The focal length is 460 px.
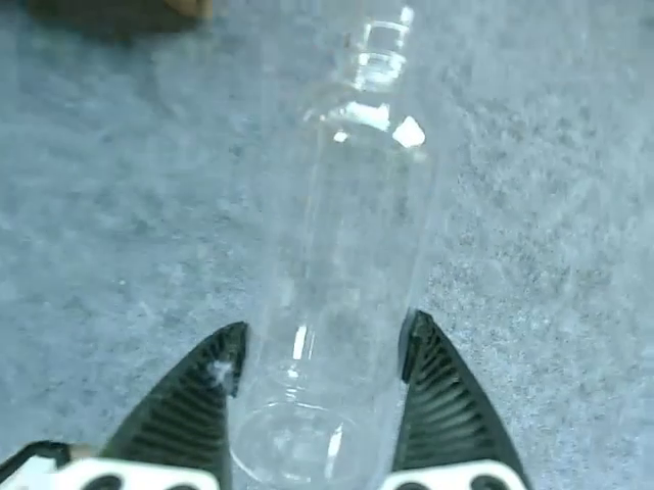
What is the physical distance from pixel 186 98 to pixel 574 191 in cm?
19.4

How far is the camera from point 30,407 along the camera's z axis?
7.73 inches

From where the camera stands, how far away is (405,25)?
0.212 meters

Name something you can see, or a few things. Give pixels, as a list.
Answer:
- clear bottle [353, 195]

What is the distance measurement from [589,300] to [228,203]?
19.3 cm

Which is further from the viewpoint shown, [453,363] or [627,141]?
[627,141]

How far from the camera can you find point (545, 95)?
230mm

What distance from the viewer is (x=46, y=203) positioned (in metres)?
0.190

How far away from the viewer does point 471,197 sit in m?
0.227

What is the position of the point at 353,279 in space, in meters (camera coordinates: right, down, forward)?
(0.006, 0.015, 0.204)

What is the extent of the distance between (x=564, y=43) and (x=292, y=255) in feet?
0.560

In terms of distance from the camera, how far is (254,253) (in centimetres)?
20.9

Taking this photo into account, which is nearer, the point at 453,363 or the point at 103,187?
the point at 453,363

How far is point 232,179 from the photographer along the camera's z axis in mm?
203

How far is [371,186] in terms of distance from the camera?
21.1cm

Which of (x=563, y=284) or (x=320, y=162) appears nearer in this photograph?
(x=320, y=162)

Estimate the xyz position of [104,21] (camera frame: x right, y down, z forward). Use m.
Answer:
(-0.095, -0.091, 0.187)

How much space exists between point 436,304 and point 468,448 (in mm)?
150
